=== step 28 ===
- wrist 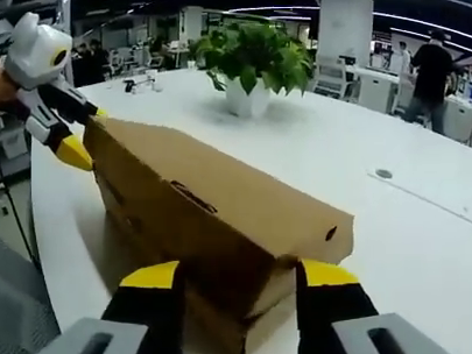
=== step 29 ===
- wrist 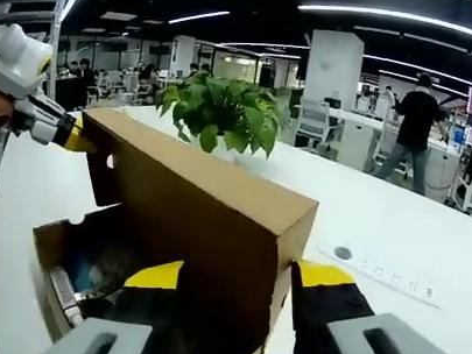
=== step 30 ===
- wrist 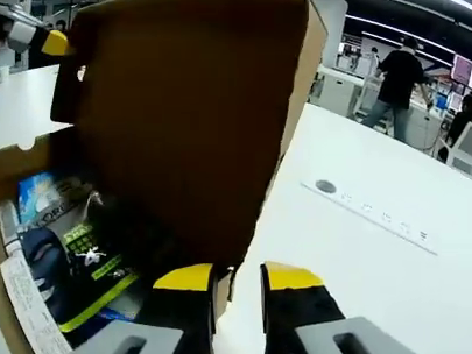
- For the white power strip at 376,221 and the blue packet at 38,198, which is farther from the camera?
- the white power strip
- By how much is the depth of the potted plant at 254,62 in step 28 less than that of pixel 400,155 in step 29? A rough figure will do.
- 1.66 m
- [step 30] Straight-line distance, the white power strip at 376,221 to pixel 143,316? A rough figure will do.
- 0.39 m
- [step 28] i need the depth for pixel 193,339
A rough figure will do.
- 0.20 m
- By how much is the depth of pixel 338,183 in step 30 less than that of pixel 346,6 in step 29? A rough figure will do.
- 2.50 m
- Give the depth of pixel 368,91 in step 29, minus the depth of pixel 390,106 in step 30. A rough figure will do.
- 2.88 m
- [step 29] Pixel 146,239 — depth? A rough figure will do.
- 0.29 m
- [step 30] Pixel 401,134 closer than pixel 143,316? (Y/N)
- N
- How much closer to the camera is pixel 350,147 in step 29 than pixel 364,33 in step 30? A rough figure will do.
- 1.69 m
